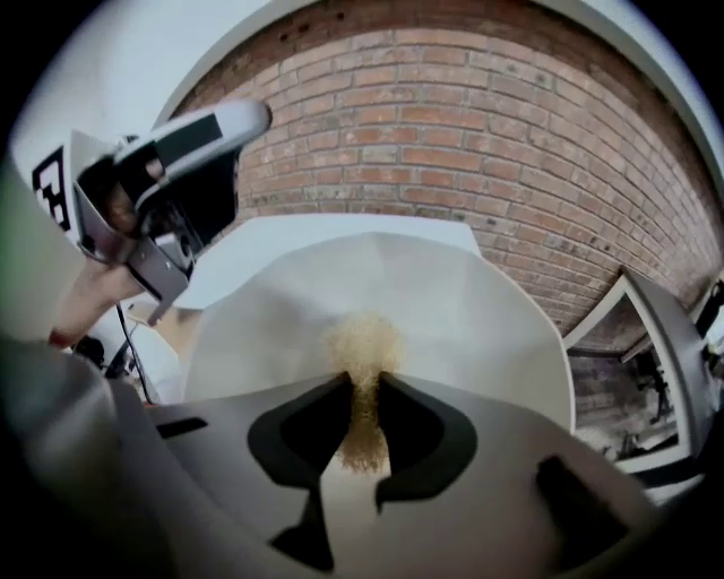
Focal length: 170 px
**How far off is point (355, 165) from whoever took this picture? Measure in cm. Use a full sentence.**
Measured from the camera, point (355, 165) is 48.9 centimeters away.

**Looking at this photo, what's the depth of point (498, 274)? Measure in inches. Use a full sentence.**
Point (498, 274) sits 6.0 inches from the camera.

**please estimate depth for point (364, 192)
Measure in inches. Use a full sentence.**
From where the picture was taken, point (364, 192) is about 21.6 inches away.

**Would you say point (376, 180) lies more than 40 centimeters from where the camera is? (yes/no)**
Yes.

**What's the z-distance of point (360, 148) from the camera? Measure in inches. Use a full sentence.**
Relative to the camera, point (360, 148) sits at a depth of 17.5 inches.

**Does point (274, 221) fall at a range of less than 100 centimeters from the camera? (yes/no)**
Yes.

